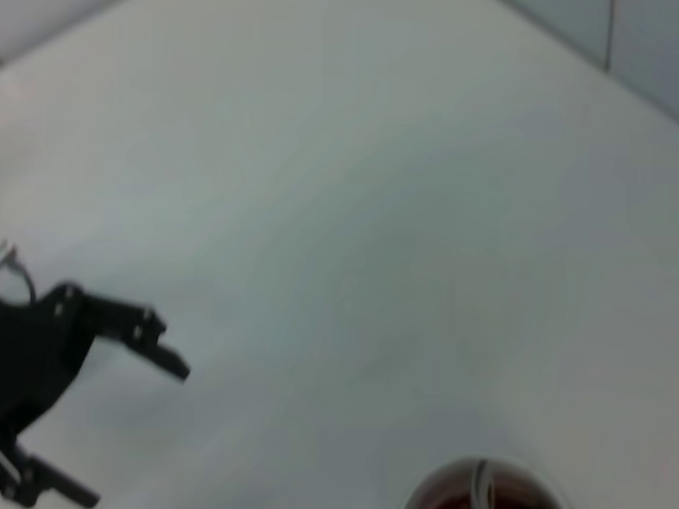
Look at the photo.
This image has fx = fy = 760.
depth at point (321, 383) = 48.6 centimetres
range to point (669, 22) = 49.5 centimetres
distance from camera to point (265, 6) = 71.6 centimetres
